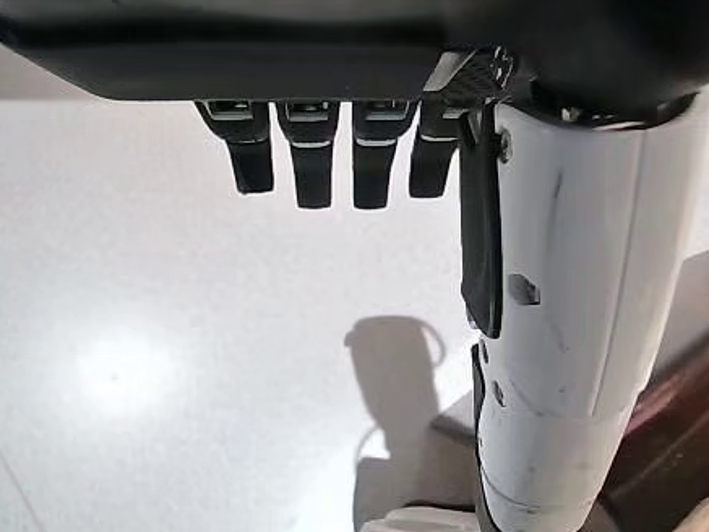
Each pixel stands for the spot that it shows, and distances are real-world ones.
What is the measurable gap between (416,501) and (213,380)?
0.26 metres

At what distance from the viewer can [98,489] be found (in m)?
0.59

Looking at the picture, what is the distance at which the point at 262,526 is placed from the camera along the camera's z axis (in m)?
0.57

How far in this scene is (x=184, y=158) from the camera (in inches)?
27.59

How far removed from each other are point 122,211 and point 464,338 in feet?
1.52

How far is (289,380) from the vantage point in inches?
24.00

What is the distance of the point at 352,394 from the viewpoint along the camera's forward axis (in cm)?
60.1

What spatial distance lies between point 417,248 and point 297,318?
0.17 meters

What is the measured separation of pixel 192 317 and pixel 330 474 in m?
0.24

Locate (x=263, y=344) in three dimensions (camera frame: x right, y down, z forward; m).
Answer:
(-0.108, 0.093, 0.623)

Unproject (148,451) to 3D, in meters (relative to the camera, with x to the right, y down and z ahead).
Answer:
(-0.231, 0.207, 0.595)

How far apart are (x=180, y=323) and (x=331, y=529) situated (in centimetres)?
28.7

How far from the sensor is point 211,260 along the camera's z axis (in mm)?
657

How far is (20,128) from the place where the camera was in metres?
0.73

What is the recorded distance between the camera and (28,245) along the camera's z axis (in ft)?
2.22

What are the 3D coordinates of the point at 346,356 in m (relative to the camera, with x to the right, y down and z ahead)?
(-0.010, 0.104, 0.614)

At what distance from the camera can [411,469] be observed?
575 mm

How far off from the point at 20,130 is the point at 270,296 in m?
0.44
